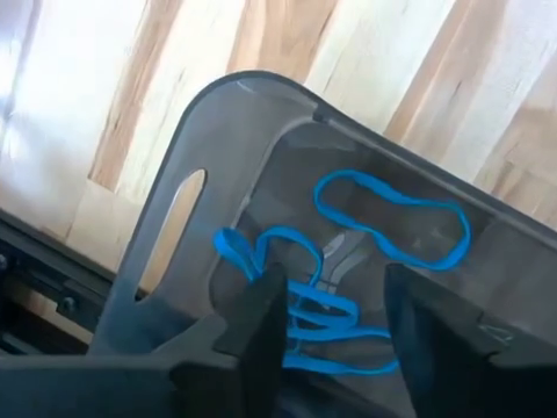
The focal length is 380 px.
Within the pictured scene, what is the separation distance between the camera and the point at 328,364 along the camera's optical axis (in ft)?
0.652

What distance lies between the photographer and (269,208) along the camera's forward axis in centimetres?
19.4

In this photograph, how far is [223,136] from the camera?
0.629 ft

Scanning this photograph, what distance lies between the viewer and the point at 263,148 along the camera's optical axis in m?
0.188

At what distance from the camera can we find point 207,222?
20.4 cm

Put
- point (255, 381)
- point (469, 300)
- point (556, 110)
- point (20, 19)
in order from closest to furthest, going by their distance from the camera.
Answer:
point (255, 381)
point (556, 110)
point (469, 300)
point (20, 19)

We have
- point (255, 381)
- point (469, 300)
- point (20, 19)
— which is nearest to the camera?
point (255, 381)

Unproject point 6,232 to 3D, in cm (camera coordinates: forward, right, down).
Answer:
(21.4, -14.9, 1.3)

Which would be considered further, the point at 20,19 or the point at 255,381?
the point at 20,19

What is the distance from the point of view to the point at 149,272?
220 mm

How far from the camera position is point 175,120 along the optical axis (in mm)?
195

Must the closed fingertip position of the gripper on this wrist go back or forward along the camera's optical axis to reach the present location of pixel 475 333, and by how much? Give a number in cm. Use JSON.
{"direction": "back", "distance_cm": 4.6}

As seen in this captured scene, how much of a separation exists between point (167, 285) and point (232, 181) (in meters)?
0.073

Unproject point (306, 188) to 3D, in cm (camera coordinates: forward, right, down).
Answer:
(18.7, 1.4, -1.0)

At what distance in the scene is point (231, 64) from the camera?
0.600ft

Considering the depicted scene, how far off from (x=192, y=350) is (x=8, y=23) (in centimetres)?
22.5

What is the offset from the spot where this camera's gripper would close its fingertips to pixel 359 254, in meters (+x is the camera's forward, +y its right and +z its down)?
(0.081, 0.024, 0.003)

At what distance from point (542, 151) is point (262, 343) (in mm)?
159

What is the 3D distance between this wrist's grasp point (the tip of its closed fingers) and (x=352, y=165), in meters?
0.084

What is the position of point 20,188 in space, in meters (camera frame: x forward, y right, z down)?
(0.225, -0.149, -0.012)

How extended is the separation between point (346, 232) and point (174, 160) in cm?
9.6

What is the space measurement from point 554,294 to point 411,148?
100 millimetres

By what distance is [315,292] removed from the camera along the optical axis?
0.195m

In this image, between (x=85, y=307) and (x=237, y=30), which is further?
(x=85, y=307)

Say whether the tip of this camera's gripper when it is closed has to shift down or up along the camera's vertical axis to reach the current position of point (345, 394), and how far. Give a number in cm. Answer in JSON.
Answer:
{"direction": "down", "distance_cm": 8.2}

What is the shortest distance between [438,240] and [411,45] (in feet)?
0.300
